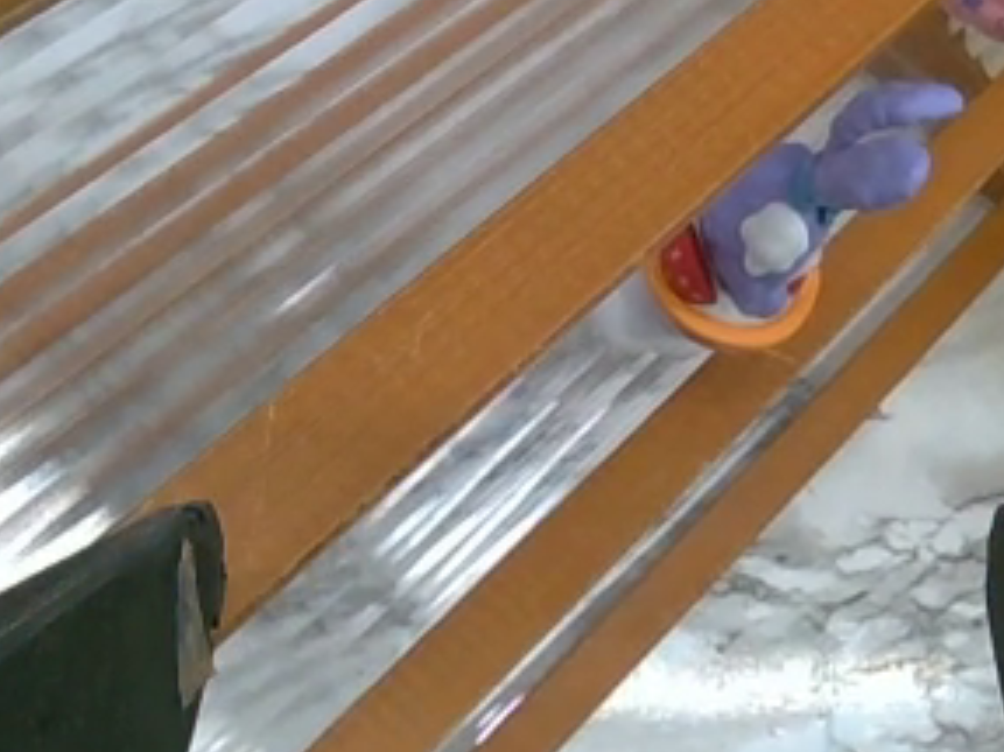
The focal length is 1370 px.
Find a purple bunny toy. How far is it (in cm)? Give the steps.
Pixel: (767, 225)
Edges: (717, 281), (941, 85)
Apparent span = √((941 - 717)² + (281 - 85)²) = 298 px
Real span ≈ 6.4 cm
Depth = focal length × real span / apparent span = 1370 × 6.4 / 298 = 29.4 cm
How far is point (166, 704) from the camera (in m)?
0.135
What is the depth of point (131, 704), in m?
0.126
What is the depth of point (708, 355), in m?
0.369
